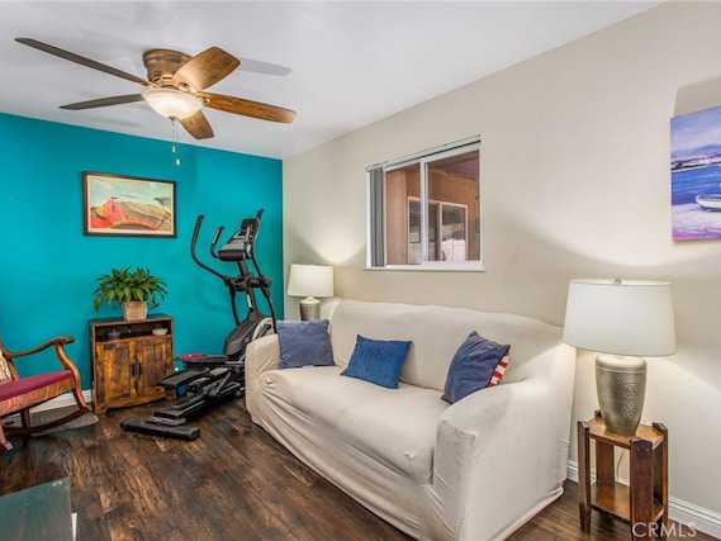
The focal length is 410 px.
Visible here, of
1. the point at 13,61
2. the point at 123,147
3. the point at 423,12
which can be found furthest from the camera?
the point at 123,147

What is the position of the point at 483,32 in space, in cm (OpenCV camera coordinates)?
(66, -127, 216)

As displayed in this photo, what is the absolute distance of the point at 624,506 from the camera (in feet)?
6.02

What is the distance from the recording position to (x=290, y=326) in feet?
10.6

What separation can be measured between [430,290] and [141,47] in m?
2.39

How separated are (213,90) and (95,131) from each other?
1.62m

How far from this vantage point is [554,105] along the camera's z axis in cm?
234

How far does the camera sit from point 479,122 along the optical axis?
2740 millimetres

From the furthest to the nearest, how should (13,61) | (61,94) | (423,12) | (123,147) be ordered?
1. (123,147)
2. (61,94)
3. (13,61)
4. (423,12)

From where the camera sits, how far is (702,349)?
183 cm

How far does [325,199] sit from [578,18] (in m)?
2.70

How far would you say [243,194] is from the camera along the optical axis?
15.1ft

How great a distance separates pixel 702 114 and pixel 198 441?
342cm

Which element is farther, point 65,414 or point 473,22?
point 65,414

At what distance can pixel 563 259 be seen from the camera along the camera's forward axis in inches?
91.2

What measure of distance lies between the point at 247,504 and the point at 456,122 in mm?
2689

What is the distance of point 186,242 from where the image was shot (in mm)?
4261

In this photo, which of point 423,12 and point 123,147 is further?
point 123,147

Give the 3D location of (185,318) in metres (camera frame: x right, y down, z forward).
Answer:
(-1.78, 0.49, 4.25)

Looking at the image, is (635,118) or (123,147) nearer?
(635,118)

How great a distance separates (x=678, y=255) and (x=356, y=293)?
254 cm

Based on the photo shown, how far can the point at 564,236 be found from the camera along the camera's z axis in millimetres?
2308

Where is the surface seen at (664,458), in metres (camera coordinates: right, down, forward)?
(1.34, 0.83, 1.77)
